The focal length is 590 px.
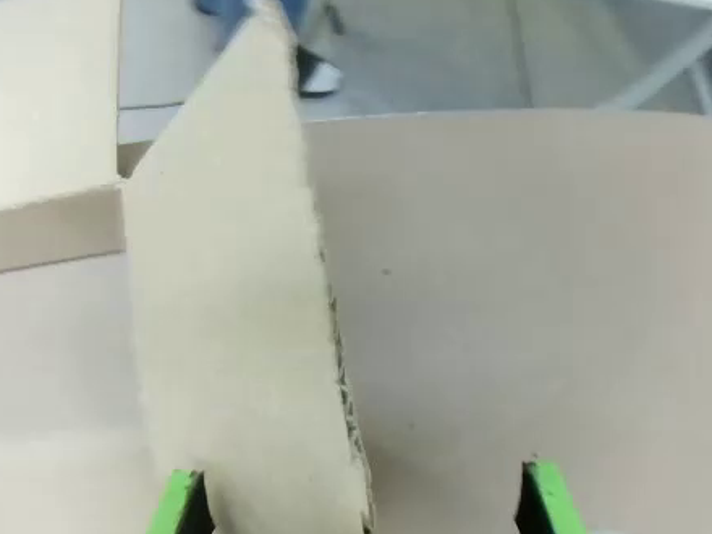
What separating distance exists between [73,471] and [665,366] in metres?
0.34

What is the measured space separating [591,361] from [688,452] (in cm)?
8.3

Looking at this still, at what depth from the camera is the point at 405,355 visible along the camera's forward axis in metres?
0.30

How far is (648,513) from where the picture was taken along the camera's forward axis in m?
0.28

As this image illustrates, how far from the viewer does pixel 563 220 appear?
1.060ft

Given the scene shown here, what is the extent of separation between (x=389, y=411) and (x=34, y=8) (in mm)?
280

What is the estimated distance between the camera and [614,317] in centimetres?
31.1

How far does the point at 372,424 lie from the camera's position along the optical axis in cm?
29.3

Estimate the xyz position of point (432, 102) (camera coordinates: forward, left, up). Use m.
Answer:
(1.214, -0.163, 0.349)

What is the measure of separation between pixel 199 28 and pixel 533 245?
42.24 inches

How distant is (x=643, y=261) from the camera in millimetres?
319

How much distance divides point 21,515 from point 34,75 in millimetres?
239

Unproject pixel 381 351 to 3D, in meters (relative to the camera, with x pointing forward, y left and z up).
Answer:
(0.302, -0.013, -0.044)

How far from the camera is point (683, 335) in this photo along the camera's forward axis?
0.31m

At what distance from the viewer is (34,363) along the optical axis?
11.68 inches

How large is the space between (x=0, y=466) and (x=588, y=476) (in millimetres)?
331

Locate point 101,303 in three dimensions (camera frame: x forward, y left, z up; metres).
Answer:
(0.304, 0.140, -0.018)

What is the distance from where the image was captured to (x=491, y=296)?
1.021 feet
